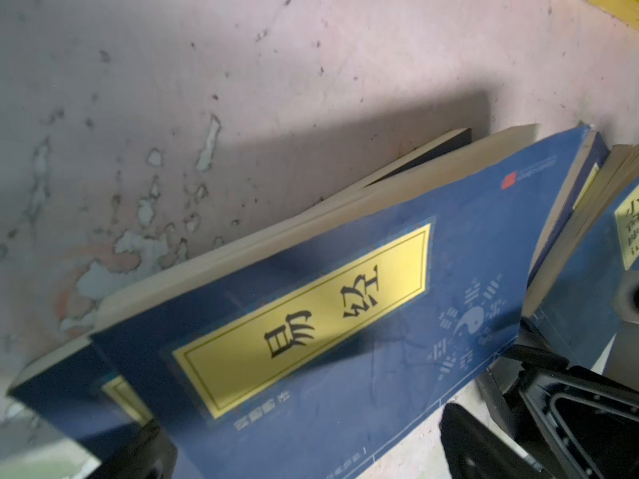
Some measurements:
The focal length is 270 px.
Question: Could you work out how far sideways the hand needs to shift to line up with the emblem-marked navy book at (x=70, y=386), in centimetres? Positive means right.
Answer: -6.8

